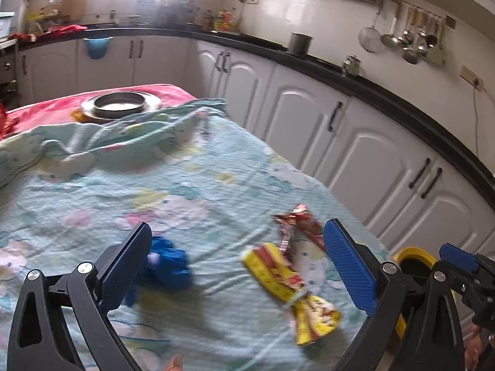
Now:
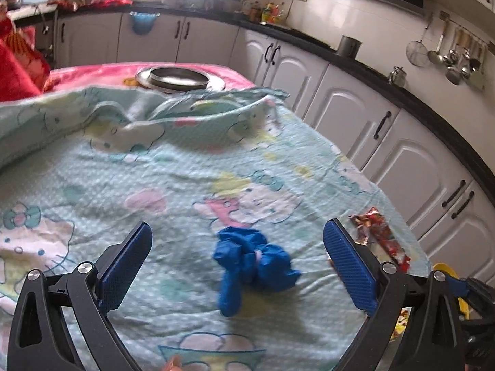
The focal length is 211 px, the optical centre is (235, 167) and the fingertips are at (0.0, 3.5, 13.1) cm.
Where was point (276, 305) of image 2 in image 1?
[179, 302]
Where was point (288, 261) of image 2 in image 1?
[186, 263]
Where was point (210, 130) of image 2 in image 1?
[135, 151]
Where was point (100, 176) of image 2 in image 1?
[47, 203]
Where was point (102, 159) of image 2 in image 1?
[48, 188]
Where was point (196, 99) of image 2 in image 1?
[128, 124]
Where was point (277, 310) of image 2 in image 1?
[180, 307]
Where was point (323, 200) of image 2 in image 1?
[243, 203]
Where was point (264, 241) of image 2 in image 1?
[169, 246]
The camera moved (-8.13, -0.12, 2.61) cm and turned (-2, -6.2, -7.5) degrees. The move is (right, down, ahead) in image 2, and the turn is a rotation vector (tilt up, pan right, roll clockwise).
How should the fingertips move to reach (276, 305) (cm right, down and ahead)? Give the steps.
In image 1: (179, 302)
Lens distortion: too large to triangulate
Depth by eye: about 14.3 cm
Right of the camera: about 3.4 cm
Down from the camera: about 11.3 cm
From the fingertips = (right, down, depth) - fingertips = (3.4, 11.3, 14.3) - (0.0, 3.5, 13.1) = (3.4, 7.8, 1.2) cm
Between the fingers? no
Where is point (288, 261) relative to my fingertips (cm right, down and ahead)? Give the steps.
In image 1: (186, 263)
Lens distortion: too large to triangulate
Depth by eye: about 14.4 cm
Right of the camera: about 4.0 cm
Down from the camera: about 7.1 cm
From the fingertips = (right, down, depth) - fingertips = (4.0, 7.1, 14.4) - (0.0, 3.5, 13.1) = (4.0, 3.6, 1.3) cm
Between the fingers? no
